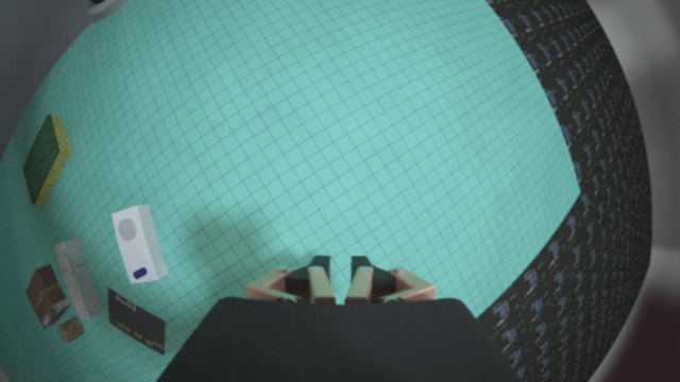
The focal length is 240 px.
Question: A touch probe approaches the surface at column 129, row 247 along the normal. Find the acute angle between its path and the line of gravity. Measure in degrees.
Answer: ~0 degrees

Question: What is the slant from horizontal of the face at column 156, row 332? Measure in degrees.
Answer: ~0 degrees

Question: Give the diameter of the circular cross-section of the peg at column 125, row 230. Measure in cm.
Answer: ~1.9 cm

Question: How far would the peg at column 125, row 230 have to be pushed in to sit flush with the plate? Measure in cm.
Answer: ~0.6 cm

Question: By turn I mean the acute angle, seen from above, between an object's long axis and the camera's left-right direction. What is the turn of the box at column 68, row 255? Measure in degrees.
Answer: ~74 degrees

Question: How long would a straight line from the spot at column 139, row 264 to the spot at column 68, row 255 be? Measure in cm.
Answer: ~12.1 cm

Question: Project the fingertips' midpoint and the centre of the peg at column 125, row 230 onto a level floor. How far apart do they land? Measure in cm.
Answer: ~18.3 cm

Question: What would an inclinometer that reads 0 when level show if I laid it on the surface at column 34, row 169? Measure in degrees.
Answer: ~0 degrees

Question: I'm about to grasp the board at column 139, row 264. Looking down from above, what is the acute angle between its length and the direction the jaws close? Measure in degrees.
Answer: ~76 degrees

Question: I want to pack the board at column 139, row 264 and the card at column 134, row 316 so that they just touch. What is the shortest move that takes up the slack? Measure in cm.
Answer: ~3.8 cm

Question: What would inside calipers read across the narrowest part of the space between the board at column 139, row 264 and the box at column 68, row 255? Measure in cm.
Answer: ~9.4 cm

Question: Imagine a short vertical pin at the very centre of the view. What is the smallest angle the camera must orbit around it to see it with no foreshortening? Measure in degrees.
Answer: ~82 degrees

